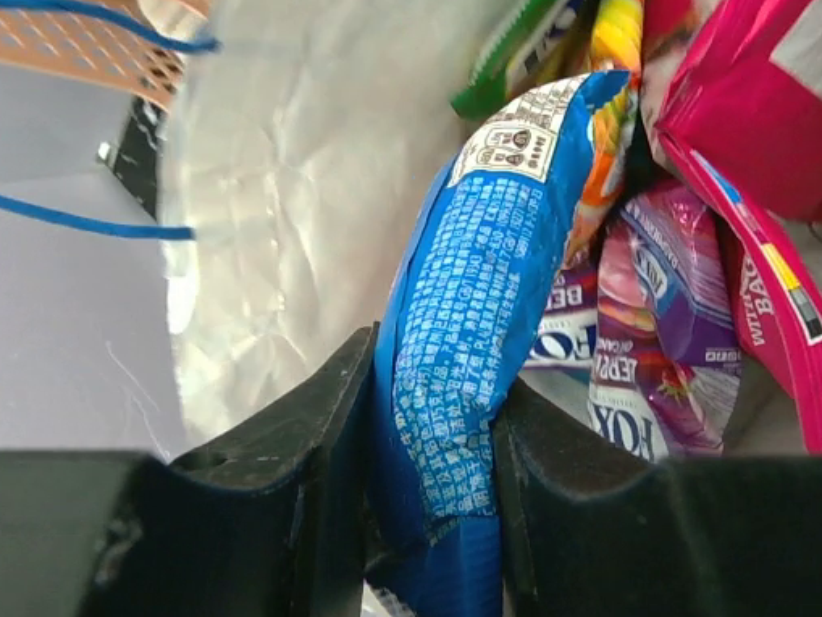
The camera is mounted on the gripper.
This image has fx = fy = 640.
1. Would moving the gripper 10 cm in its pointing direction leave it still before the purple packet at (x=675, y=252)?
no
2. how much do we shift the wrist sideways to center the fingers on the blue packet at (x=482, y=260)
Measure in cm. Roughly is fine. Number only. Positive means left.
-1
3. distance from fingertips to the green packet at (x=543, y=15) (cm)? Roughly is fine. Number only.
16
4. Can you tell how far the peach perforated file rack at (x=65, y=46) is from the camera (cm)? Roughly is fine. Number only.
46
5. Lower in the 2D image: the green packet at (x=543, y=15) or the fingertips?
the fingertips
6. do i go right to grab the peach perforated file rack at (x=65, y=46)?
no
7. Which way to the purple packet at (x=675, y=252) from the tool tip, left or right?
right
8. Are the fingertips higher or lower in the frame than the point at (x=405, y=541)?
higher
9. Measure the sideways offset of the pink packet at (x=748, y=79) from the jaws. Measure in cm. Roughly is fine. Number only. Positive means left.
-9
